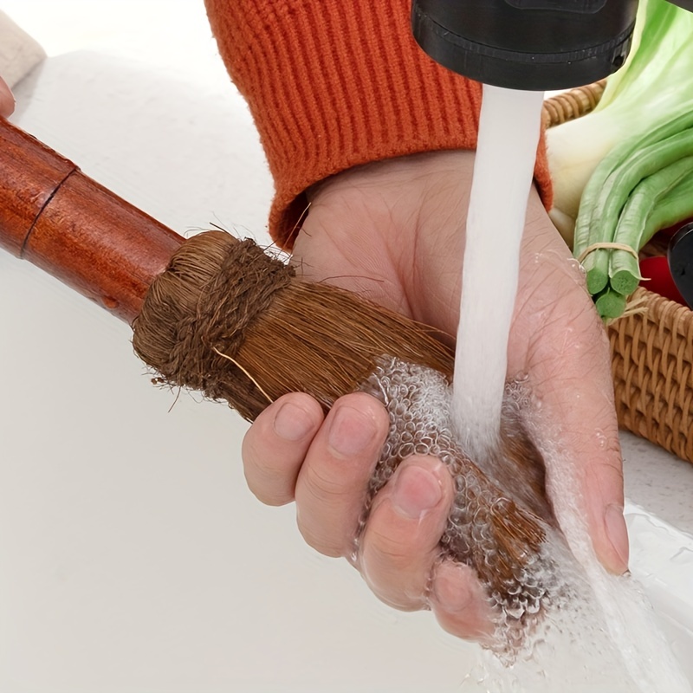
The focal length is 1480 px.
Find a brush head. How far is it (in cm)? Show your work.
Pixel: (330, 359)
Opposite edges: (171, 262), (545, 536)
Span in pixels = √((545 − 171)² + (536 − 262)²) = 464 px
Actual span ≈ 11.8 cm
Depth = focal length × actual span ÷ span in pixels = 1480 × 11.8 ÷ 464 = 37.6 cm
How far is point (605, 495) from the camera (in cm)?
37.1
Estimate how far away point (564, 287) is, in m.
0.40
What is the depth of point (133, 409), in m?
0.51
